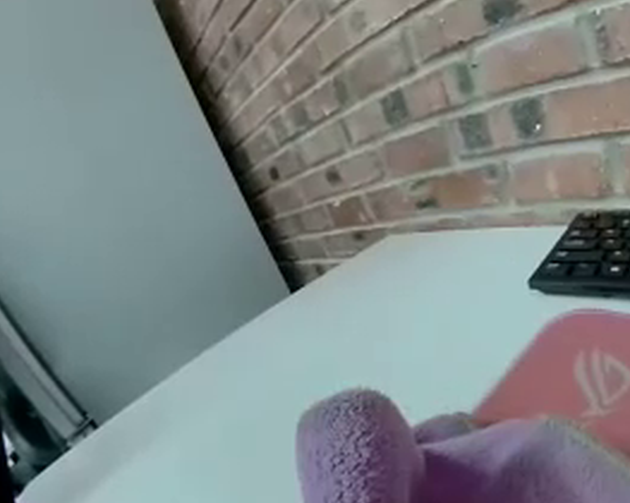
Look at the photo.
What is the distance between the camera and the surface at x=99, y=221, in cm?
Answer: about 63.4 cm
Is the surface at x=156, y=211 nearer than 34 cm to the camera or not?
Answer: no
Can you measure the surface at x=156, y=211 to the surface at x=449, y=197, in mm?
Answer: about 520 mm
